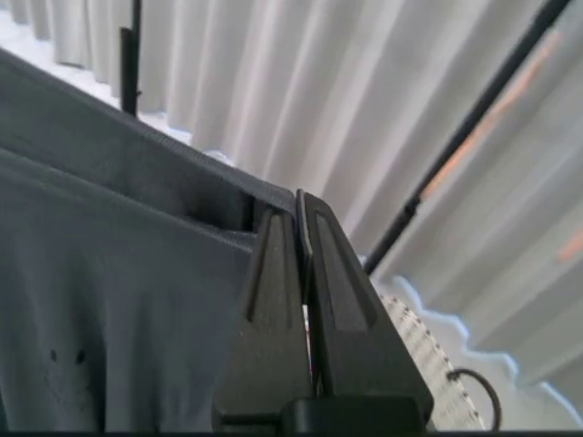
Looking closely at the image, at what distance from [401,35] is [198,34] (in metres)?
0.837

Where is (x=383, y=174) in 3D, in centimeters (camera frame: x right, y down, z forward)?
(30.9, -15.3, 137.0)

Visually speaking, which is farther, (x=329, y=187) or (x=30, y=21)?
(x=30, y=21)

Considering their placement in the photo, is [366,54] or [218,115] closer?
[366,54]

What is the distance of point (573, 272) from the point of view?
1177 millimetres

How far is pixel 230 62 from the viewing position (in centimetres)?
155.4

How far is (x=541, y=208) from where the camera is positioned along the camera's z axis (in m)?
1.172

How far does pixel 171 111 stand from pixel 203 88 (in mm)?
296

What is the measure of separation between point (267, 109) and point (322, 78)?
11.10 inches

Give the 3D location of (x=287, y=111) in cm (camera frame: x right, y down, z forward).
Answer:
(-2.0, -40.4, 147.4)

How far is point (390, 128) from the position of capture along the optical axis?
132.4cm

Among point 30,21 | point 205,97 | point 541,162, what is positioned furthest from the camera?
point 30,21

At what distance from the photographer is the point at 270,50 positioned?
1.405 meters

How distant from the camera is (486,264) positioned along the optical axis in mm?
1334

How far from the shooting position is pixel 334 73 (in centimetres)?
134.7

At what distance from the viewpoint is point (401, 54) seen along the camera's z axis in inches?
46.86

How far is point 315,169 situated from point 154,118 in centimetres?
86.5

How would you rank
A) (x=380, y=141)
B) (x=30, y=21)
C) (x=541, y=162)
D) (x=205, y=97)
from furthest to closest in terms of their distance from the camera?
(x=30, y=21) → (x=205, y=97) → (x=380, y=141) → (x=541, y=162)

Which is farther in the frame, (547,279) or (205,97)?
(205,97)

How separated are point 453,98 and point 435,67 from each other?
105 mm

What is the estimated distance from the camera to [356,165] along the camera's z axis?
1.456 metres

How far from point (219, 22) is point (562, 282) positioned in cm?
143.8

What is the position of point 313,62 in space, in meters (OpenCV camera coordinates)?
(0.072, -0.529, 1.334)
